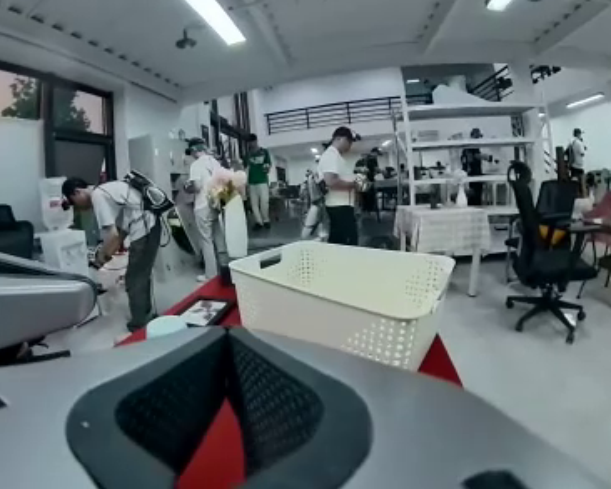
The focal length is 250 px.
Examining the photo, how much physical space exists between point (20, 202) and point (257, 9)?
115.24 inches

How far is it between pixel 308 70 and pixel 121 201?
3.043 metres

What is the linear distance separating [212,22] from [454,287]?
10.494ft

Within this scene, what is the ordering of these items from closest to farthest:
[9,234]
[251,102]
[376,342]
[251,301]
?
[376,342] < [251,301] < [9,234] < [251,102]

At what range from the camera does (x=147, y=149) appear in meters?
2.386

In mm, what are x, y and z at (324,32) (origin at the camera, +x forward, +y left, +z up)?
(2424, -374, 2447)

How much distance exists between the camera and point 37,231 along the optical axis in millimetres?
1589

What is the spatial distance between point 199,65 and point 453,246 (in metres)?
3.663

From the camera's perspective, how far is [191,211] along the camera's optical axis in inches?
123.53

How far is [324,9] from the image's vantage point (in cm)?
197.5

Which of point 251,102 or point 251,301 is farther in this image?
point 251,102

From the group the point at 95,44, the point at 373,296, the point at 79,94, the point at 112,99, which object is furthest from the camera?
the point at 112,99

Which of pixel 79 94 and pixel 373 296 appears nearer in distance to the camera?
pixel 373 296

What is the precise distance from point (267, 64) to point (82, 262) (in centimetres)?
347.5

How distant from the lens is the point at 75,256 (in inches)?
61.41

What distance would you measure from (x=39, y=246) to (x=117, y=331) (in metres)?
1.111

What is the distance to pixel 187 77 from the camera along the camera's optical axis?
2.985 m

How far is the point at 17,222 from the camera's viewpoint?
92.0 centimetres

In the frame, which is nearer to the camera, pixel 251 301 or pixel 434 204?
pixel 251 301

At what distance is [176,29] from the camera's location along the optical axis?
1.811 metres

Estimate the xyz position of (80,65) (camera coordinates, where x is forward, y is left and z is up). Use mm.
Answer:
(1532, 2258, 1864)

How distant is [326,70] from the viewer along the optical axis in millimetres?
3067

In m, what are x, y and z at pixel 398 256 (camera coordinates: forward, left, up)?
(0.520, -0.186, -0.025)
